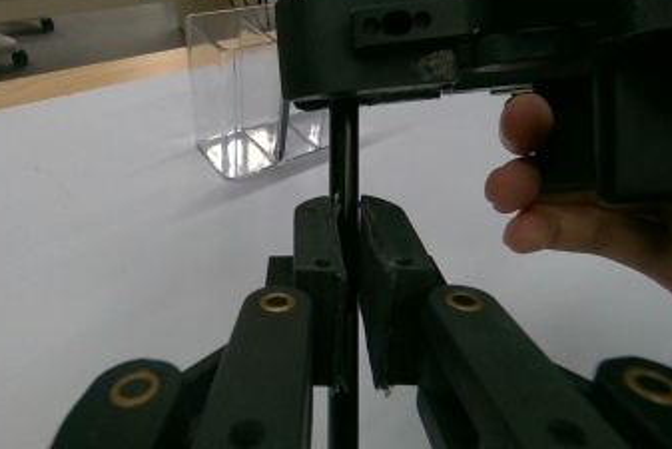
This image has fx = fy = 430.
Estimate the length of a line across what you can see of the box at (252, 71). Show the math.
Real span ≈ 11.5 cm
Edges: (243, 8), (267, 168)
Apparent span = √((267 - 243)² + (168 - 8)²) = 162 px
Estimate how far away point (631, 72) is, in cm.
9.3
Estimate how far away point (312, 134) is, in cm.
34.1
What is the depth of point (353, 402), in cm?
8.8
